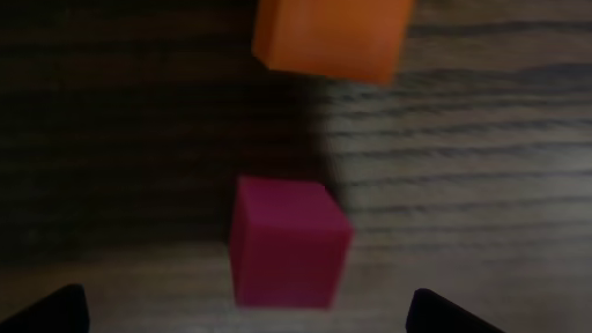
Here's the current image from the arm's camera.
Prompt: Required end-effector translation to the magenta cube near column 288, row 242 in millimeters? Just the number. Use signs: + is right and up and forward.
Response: [+10, +22, +1]

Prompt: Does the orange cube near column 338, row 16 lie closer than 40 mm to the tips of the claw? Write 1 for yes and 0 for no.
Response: 0

